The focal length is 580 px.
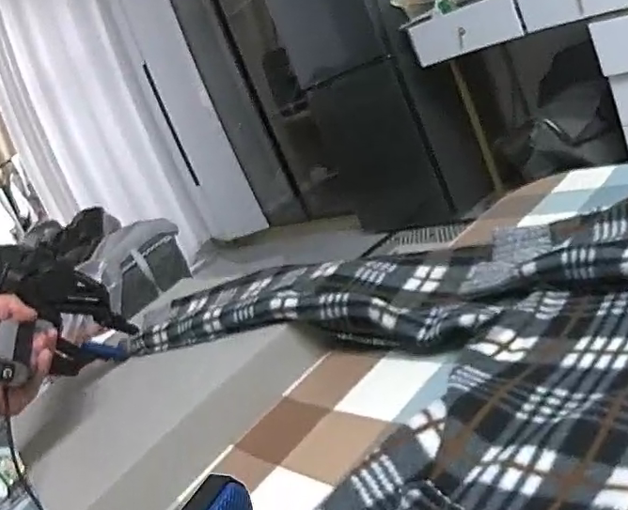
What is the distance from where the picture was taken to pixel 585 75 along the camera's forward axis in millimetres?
1670

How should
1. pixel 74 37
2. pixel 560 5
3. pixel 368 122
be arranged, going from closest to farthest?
pixel 560 5 → pixel 368 122 → pixel 74 37

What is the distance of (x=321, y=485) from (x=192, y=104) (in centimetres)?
289.3

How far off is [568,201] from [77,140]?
2999 millimetres

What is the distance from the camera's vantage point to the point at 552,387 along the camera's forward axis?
319 mm

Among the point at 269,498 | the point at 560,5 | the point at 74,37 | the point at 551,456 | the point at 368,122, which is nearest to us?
the point at 551,456

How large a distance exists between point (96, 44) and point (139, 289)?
6.681ft

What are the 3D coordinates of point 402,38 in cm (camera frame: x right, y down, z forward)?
(26.6, -74.1, 189.5)

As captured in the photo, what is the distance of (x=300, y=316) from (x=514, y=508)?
278 millimetres

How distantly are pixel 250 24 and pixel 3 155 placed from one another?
1631mm

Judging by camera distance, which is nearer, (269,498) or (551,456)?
(551,456)

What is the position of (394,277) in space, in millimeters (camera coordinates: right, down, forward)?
(74, 21, 531)

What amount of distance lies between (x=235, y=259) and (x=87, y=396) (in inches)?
94.65

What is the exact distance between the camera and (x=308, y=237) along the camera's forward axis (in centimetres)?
276.3

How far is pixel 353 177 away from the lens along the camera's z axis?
233.0cm

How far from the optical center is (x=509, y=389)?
0.334 meters

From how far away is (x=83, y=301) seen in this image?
0.583 m

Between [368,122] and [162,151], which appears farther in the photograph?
[162,151]

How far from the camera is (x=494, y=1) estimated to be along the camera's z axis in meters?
1.499

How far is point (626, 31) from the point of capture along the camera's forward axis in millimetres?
1265

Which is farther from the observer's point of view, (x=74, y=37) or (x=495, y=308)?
(x=74, y=37)

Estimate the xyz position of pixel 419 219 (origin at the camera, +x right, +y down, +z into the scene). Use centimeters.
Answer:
(39.5, -13.5, 217.3)

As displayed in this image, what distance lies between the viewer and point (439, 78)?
1945 mm
